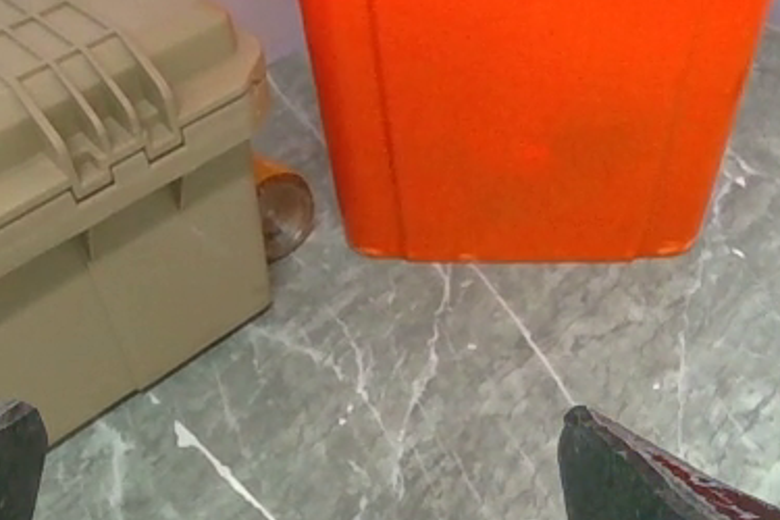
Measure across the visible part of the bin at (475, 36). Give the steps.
Actual size ~ 23.6 cm
Opposite edges: (306, 36), (758, 36)
Size in the image = 758 - 306 = 452 px
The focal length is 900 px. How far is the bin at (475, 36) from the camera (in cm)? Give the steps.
Distance from the camera = focal length * actual size / size in the image = 900 * 23.6 / 452 = 47.0 cm
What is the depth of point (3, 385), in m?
0.463
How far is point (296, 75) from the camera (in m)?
0.781
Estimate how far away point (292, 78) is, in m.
0.778
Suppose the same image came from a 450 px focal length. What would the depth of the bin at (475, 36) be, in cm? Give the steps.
Distance from the camera = focal length * actual size / size in the image = 450 * 23.6 / 452 = 23.5 cm
